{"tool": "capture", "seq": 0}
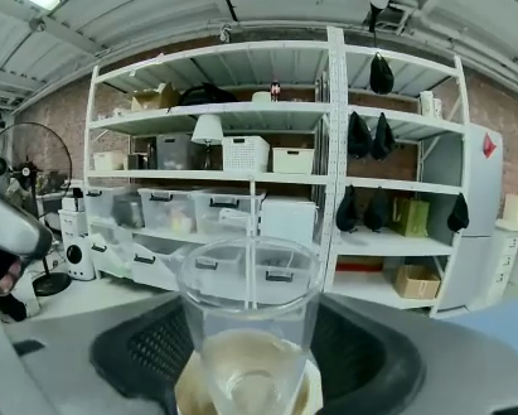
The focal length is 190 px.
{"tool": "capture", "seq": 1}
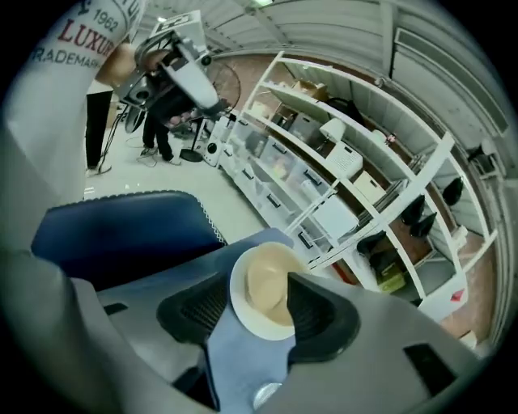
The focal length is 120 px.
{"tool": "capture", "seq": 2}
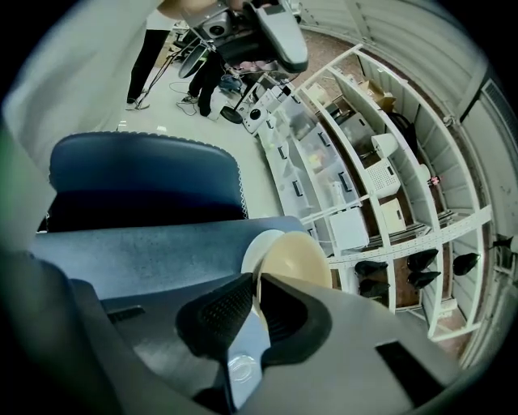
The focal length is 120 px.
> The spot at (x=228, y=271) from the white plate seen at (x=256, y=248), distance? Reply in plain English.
It's about 5.4 centimeters.
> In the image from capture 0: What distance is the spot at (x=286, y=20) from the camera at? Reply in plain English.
Somewhere near 128.2 centimeters.
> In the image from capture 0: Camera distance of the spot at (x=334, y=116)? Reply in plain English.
Looks like 97.6 centimeters.
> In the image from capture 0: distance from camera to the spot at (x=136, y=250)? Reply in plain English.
I'd estimate 117.4 centimeters.
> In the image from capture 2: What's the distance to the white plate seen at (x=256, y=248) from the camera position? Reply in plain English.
Around 18.4 centimeters.
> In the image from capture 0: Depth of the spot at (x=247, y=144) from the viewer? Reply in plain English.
The spot at (x=247, y=144) sits about 109.9 centimeters away.
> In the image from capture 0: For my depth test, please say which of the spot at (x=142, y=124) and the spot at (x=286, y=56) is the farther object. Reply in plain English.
That would be the spot at (x=142, y=124).
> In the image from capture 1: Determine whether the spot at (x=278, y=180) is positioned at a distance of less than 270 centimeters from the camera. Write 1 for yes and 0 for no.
1
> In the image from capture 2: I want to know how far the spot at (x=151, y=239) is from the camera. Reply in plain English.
11.1 centimeters, roughly.
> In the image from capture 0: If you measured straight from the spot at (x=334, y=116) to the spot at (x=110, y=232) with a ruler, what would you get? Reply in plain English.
I get 178.4 centimeters.
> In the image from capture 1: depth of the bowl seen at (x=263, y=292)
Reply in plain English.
The bowl seen at (x=263, y=292) sits about 17.4 centimeters away.
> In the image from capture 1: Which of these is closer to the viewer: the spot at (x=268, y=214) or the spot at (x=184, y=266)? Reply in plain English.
I'd say the spot at (x=184, y=266).
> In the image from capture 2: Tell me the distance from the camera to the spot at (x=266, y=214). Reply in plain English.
134.8 centimeters from the camera.
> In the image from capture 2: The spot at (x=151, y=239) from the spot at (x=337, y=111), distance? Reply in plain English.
Approximately 156.8 centimeters.
